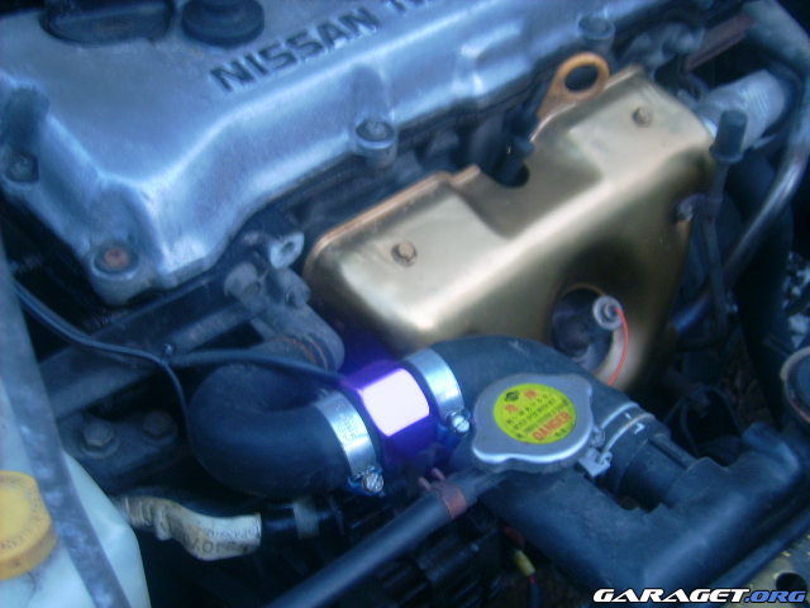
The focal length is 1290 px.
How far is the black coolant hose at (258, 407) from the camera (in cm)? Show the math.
Edges: (191, 445), (341, 445)
True size ≈ 6.6 cm
Size in the image = 341 - 191 = 150 px
Distance from the camera = focal length · true size / size in the image = 1290 · 6.6 / 150 = 56.8 cm
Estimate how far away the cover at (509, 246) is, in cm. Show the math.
Edges: (331, 318), (697, 119)
True size ≈ 22.1 cm
Size in the image = √((697 - 331)² + (318 - 119)²) = 417 px
Distance from the camera = focal length · true size / size in the image = 1290 · 22.1 / 417 = 68.4 cm
